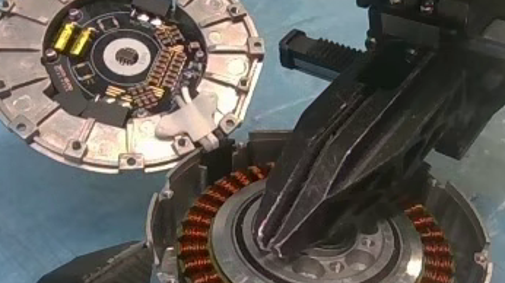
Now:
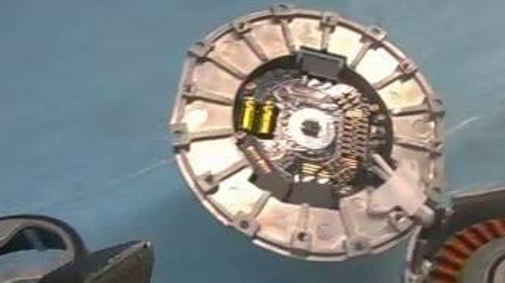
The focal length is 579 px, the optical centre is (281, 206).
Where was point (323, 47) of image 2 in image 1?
out of view
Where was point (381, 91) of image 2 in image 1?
[204, 29]
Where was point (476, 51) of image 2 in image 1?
hidden
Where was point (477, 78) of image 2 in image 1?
hidden
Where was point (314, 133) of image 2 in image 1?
[127, 61]
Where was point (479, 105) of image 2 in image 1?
hidden
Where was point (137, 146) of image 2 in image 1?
hidden
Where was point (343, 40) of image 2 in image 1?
out of view
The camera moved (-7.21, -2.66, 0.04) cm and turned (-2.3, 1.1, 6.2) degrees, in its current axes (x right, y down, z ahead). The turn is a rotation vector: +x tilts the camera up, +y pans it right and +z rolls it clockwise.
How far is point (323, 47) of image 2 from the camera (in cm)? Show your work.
In image 1: out of view, so can't triangulate
Estimated depth: about 20.1 cm
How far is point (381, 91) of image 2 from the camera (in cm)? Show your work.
In image 1: (204, 29)
Lens distortion: small
Corrected for the turn = (204, 29) rotated by (2.3, -1.1, -6.2) degrees = (171, 13)
Parallax in x = 171 - 381 = -210 px
Pixels from centre = 171 - 281 = -110 px
Depth = (focal length * move right - pixels from centre * move ahead) / parallax = (579 * (-7.21) - (-110) * 0.04) / (-210) = (-4174.59 - (-4.4)) / (-210) = -4170.19 / (-210) = 19.9 cm
